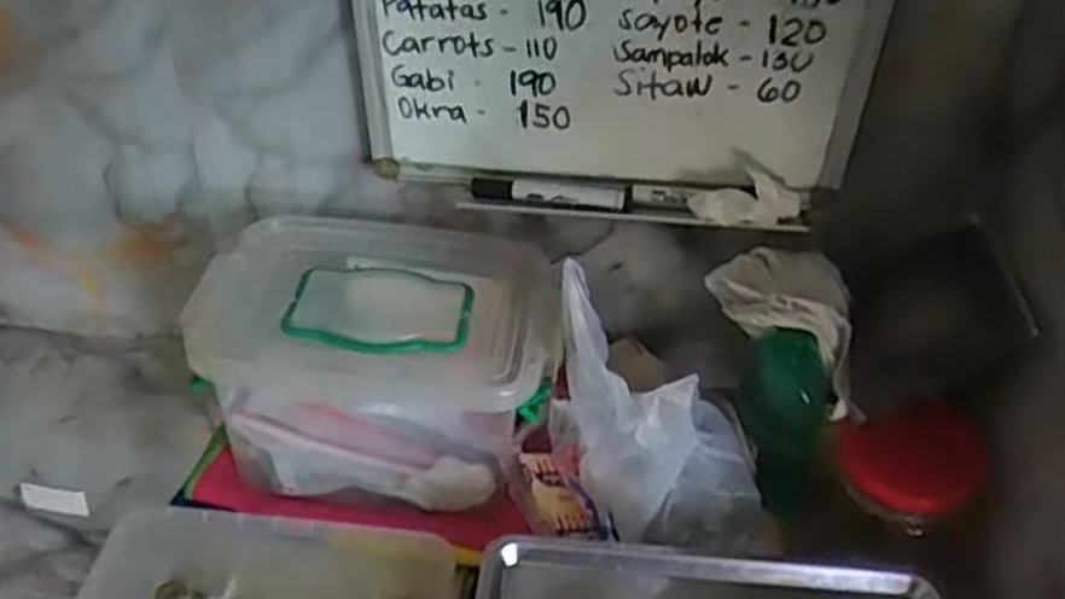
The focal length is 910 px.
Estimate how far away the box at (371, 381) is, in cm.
79.3
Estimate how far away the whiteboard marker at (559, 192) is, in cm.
78.3
